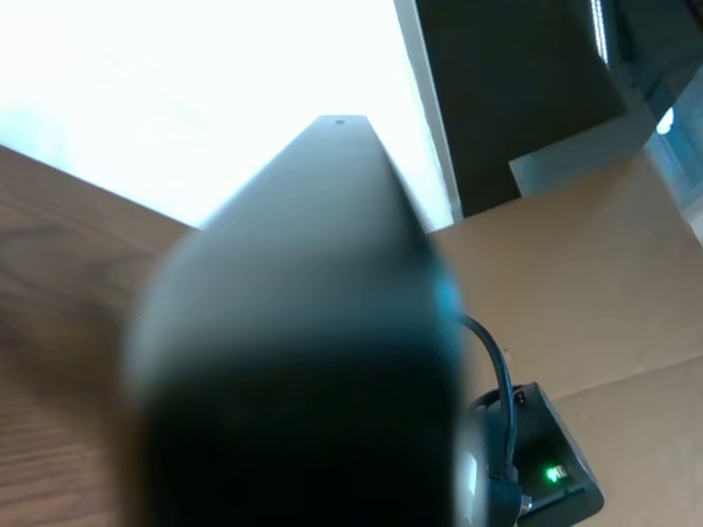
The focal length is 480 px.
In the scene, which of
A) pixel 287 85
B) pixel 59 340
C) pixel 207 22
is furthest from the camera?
pixel 287 85

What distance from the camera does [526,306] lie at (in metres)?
0.98

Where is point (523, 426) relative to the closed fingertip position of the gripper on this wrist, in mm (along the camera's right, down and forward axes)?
(88, 50, 146)

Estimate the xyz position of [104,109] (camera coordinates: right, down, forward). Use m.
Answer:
(-0.218, -0.136, 0.419)

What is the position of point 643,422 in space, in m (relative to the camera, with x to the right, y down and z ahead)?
(0.547, 0.298, 0.879)

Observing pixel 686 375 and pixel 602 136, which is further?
pixel 602 136

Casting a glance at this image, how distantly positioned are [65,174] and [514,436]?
480 millimetres

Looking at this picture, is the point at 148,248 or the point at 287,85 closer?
the point at 287,85

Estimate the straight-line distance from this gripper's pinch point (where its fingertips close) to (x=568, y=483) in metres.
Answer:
0.18

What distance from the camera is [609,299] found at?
0.93 m

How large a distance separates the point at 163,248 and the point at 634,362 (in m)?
0.86

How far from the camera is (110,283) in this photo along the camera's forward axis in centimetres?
48.8

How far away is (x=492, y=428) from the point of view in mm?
254

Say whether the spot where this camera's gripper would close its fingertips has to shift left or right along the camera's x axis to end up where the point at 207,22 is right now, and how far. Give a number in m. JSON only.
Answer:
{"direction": "left", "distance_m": 0.112}

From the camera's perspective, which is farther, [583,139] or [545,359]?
[583,139]

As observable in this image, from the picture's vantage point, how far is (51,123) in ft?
1.36

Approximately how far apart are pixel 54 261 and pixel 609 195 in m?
0.98

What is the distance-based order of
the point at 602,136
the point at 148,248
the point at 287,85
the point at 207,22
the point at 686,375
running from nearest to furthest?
the point at 207,22 → the point at 287,85 → the point at 148,248 → the point at 686,375 → the point at 602,136

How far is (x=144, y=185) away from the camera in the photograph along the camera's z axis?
1.814ft

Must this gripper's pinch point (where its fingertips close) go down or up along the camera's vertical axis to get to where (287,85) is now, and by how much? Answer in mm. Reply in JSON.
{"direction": "up", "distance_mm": 211}

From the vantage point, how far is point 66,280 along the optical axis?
0.43m

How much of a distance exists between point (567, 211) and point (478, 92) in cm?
36.4

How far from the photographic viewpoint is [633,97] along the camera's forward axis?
0.96 metres

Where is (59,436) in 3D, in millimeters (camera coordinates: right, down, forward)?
(-229, 136, 371)

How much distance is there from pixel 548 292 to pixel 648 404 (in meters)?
0.27

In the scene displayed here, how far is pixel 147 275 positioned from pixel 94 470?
0.743ft

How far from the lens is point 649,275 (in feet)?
3.02
